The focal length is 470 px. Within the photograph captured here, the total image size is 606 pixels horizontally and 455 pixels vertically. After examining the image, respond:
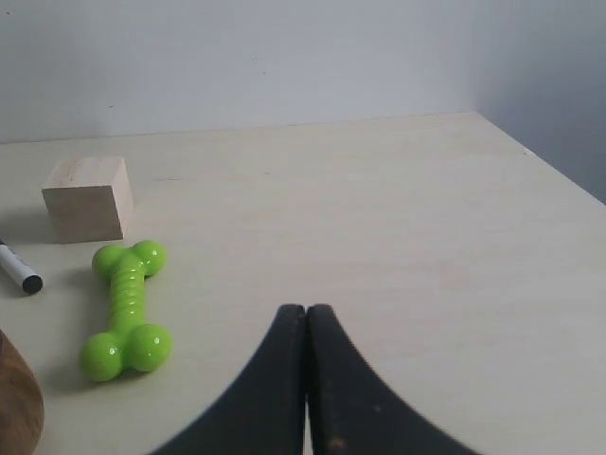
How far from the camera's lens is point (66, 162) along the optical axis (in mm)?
452

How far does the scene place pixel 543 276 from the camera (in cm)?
40.8

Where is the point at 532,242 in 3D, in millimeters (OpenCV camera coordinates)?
(222, 32, 452)

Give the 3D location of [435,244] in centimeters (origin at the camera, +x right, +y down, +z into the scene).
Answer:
(12.7, 3.4, 44.7)

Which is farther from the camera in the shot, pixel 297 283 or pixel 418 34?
pixel 418 34

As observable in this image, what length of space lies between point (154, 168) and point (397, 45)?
1.224 ft

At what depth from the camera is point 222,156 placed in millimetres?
602

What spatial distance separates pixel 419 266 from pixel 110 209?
28.6 cm

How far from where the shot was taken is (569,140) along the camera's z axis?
814mm

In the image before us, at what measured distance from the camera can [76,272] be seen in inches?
16.01

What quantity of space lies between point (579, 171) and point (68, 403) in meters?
0.88

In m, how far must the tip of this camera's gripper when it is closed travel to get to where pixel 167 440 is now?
0.21

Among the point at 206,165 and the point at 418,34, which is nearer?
the point at 206,165

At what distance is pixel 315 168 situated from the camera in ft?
1.89

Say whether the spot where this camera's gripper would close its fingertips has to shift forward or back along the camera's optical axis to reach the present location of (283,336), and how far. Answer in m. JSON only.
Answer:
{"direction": "back", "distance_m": 0.023}

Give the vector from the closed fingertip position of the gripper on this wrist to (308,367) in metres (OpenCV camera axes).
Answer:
(0.000, -0.001, -0.022)

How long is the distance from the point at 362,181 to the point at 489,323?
236 mm

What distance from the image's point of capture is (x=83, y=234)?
441 millimetres

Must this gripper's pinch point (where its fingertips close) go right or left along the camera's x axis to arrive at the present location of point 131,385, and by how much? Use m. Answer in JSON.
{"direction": "left", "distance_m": 0.114}

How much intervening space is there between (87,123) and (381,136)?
405mm

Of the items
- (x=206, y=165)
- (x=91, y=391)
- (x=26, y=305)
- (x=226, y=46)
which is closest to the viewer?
(x=91, y=391)

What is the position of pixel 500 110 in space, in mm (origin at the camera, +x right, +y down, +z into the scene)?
(318, -158, 753)

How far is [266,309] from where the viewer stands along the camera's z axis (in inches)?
14.56

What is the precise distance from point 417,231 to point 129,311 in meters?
0.28

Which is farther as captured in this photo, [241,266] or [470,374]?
[241,266]

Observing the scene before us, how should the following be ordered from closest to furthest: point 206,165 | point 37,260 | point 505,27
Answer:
point 37,260
point 206,165
point 505,27

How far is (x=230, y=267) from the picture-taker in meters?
0.41
